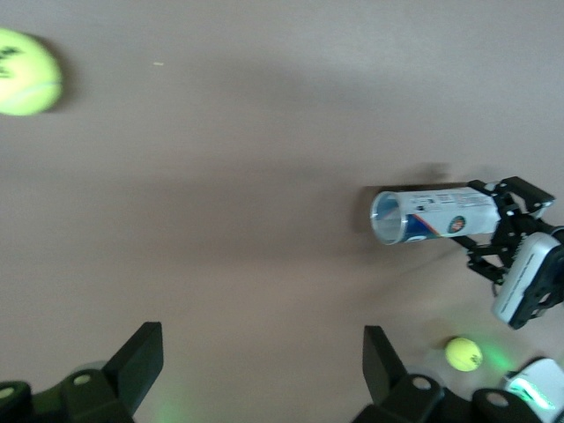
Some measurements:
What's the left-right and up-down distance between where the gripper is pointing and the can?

6.5 inches right; 1.5 inches up

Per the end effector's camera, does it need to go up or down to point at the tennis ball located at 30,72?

up

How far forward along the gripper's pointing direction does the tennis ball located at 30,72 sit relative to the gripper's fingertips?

5.2 inches

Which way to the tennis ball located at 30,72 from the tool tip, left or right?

left

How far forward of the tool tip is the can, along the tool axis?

10.5 inches

